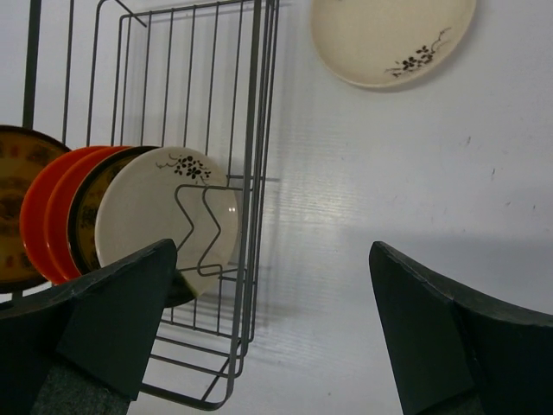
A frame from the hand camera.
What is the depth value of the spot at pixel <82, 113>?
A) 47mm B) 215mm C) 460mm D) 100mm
C) 460mm

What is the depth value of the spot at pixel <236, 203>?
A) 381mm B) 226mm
A) 381mm

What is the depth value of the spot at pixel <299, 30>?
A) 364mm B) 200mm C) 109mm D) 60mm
A) 364mm

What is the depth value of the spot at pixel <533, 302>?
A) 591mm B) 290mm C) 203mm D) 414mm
B) 290mm

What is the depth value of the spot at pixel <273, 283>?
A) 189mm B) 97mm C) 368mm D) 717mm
C) 368mm

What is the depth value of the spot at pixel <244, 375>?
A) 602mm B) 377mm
B) 377mm

